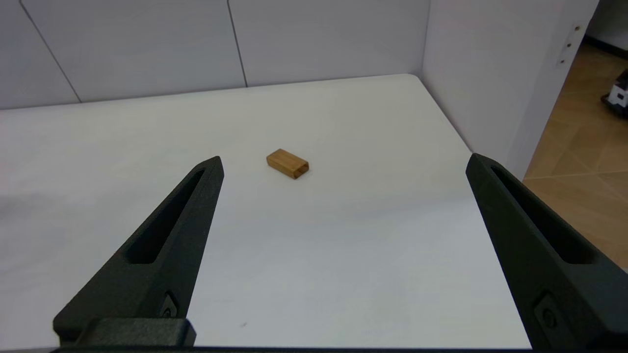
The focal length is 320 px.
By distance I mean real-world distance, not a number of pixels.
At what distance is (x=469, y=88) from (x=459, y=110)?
0.046 m

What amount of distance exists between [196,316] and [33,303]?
6.77 inches

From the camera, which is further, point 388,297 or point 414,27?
point 414,27

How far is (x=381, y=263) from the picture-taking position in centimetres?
31.1

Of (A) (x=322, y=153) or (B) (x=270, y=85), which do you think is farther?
(B) (x=270, y=85)

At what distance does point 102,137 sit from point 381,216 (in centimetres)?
51.9

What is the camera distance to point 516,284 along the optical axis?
9.0 cm

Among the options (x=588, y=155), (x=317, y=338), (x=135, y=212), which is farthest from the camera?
(x=588, y=155)

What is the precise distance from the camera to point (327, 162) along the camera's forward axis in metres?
0.449

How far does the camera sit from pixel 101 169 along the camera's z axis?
1.595ft

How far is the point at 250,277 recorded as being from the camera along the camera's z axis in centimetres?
31.1

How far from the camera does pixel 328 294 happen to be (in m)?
0.290

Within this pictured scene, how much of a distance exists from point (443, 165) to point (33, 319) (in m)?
0.476

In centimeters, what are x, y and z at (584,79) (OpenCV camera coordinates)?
(205.4, -76.4, 240.0)

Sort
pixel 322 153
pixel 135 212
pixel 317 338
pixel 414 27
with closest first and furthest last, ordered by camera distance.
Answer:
pixel 317 338
pixel 135 212
pixel 322 153
pixel 414 27

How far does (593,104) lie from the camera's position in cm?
210.2

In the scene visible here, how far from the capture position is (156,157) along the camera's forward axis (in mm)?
500

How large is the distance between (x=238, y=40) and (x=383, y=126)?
334 millimetres

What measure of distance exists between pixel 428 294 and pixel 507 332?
63 mm

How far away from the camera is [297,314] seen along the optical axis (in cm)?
27.7

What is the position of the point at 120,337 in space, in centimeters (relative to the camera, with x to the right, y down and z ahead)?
(-3.6, 2.9, 5.8)

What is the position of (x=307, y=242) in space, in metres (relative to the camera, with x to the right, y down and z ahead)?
(-0.008, 0.068, 0.339)
